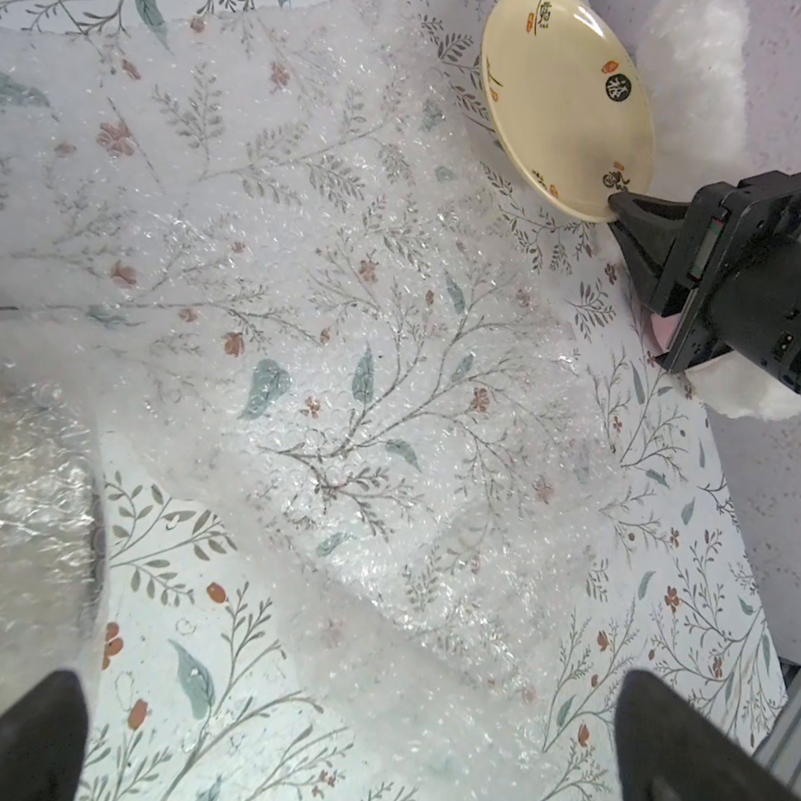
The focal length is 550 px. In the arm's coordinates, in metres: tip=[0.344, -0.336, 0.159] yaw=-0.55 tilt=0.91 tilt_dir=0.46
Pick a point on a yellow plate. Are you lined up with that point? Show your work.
Yellow plate: at (564, 94)
Spot straight below the gripper: (139, 614)
Error right in the image ≈ 0.247 m
Error up in the image ≈ 0.312 m
Image right, in the arm's axes = (cos(yaw), sin(yaw)) = (cos(-0.55), sin(-0.55)) = (0.853, -0.523)
Image up, in the arm's axes = (-sin(yaw), cos(yaw)) = (0.523, 0.853)
Move = error right × image right + error up × image up = 0.247 × (0.853, -0.523) + 0.312 × (0.523, 0.853) = (0.374, 0.137) m
Goal = tip + move = (0.344, -0.336) + (0.374, 0.137) = (0.718, -0.199) m
Distance to move = √(0.374² + 0.137²) = 0.398 m
Lined up (within 0.02 m)? 0.398 ≥ 0.02, so no
